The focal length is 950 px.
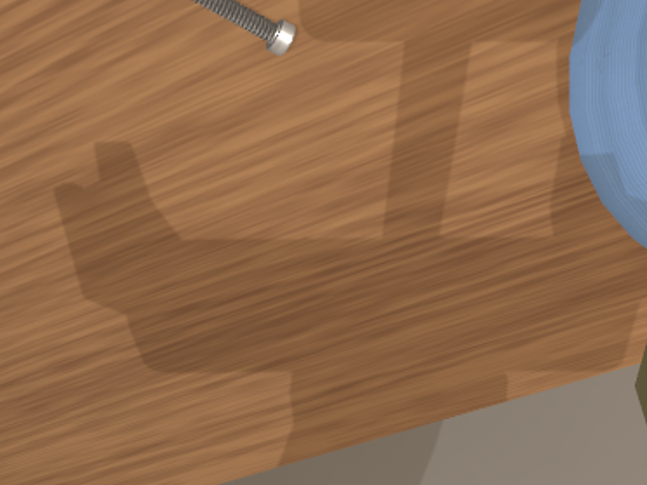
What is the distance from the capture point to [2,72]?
22.6cm

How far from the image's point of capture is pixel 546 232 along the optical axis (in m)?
0.259

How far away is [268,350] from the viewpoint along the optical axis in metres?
0.296

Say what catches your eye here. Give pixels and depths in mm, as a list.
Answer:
- bolt (225, 7): 206 mm

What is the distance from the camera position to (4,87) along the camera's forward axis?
229 mm

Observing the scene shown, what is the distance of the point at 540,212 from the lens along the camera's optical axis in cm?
25.4

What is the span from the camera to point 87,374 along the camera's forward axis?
1.004 ft

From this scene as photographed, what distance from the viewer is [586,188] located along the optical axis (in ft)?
0.814

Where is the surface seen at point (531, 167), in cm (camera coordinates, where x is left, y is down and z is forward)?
(-5.4, -1.9, 24.4)

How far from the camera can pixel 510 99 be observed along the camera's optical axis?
229 millimetres
